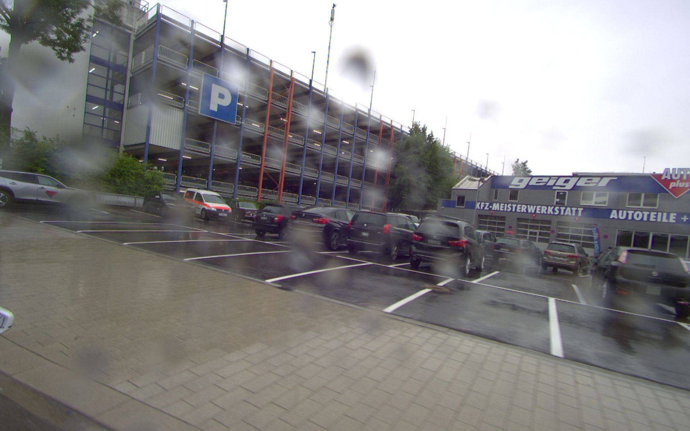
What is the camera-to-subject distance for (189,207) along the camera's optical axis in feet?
68.6

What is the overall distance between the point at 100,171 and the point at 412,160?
34118 millimetres

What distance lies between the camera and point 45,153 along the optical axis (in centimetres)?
1997

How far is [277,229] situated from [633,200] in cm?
4594

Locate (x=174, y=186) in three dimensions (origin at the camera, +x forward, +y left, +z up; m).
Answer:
(28.70, 13.96, 3.04)

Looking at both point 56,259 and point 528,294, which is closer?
point 56,259

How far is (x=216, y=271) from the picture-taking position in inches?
290

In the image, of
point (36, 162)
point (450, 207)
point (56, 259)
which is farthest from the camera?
point (450, 207)

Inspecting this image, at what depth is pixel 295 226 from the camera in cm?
1315

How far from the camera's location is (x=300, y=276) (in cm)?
753

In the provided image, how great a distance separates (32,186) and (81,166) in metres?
6.64

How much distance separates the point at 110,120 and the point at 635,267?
39.2m

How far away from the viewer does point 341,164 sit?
45477 mm

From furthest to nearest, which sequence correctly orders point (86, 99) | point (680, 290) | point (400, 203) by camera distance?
point (400, 203) → point (86, 99) → point (680, 290)

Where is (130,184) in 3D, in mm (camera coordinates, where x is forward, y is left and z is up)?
(23249, 14146, 2578)

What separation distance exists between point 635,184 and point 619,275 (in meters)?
35.8

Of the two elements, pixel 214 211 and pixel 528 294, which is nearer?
pixel 528 294

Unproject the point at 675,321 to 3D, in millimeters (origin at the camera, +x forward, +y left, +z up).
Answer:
(7923, -7358, -2069)

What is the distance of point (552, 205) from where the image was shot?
37623mm

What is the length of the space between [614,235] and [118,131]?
45614mm

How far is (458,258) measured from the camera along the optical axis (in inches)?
401

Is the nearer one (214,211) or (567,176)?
(214,211)

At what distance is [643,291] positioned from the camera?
27.2ft
